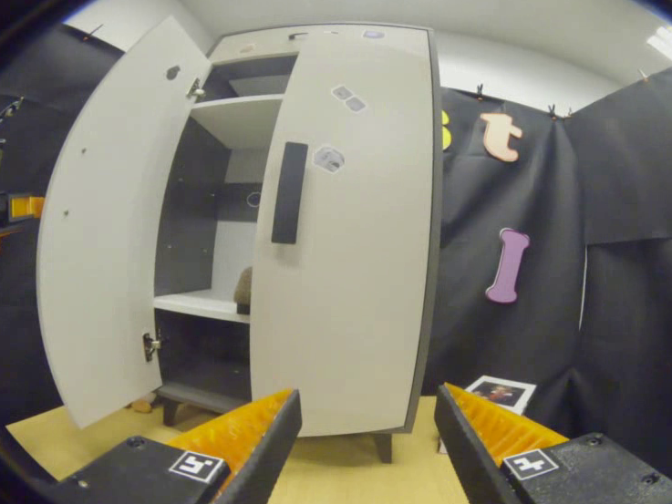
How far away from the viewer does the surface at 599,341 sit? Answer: 69 centimeters.
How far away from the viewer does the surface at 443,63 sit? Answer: 111 centimeters.
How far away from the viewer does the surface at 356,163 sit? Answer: 42 centimeters.
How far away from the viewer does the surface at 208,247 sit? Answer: 72 centimeters.
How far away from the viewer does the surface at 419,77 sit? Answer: 45 centimeters.
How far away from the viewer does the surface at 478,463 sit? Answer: 7 centimeters.
